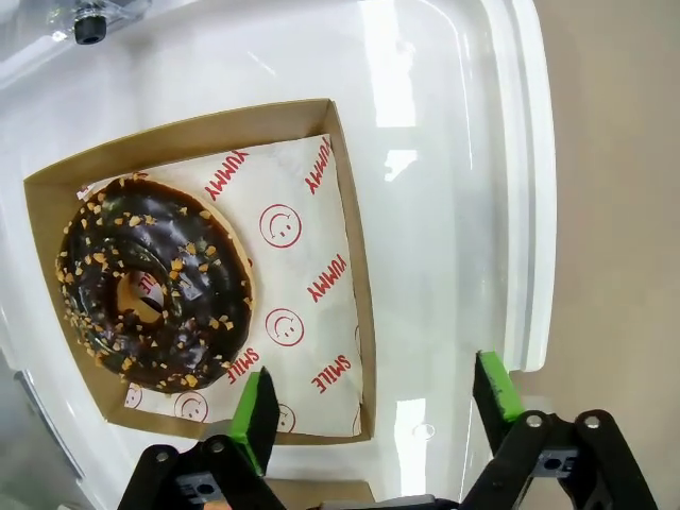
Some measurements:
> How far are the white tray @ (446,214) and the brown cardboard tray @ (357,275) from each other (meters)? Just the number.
0.043
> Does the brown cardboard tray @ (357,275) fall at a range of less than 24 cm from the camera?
yep
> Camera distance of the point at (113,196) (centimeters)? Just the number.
13.4
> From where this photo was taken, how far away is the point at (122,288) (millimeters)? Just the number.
149
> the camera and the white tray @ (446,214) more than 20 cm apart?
nope
